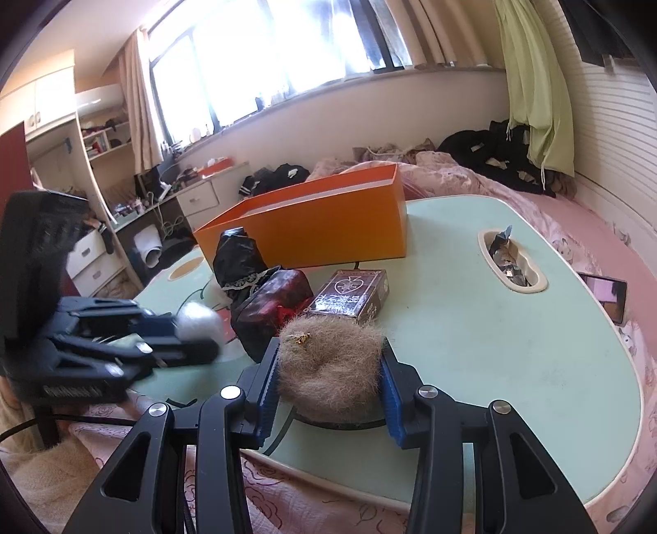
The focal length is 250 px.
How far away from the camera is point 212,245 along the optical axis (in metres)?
0.275

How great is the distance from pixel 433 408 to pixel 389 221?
164mm

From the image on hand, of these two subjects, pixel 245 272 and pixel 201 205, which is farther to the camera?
pixel 201 205

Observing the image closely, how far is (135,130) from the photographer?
53.07 inches

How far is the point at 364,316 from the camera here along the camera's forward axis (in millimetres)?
146

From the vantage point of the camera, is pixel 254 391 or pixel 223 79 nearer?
pixel 254 391

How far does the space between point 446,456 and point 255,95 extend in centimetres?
191.0

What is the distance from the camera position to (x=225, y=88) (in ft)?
4.436

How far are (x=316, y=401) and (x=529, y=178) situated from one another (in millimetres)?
1237

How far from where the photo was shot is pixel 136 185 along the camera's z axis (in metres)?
1.662

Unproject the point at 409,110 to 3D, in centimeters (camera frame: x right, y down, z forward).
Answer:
(43.4, -90.9, 109.1)

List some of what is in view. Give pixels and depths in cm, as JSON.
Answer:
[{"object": "orange box", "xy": [329, 222], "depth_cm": 21.9}, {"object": "tan fuzzy ball", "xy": [329, 362], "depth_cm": 10.7}, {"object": "dark pouch", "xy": [271, 312], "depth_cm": 13.9}, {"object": "green tabletop", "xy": [472, 329], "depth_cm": 13.0}, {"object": "brown card box", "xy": [353, 296], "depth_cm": 15.5}, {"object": "black crumpled bag", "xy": [238, 259], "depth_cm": 18.8}]

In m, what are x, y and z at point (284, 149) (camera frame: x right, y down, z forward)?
(-0.281, -0.823, 1.436)

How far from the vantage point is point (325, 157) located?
138.6 cm

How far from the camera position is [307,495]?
78 millimetres

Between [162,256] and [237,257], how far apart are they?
67.66 inches

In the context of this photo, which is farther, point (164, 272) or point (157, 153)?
point (157, 153)

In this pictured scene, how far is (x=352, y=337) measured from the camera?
113 millimetres
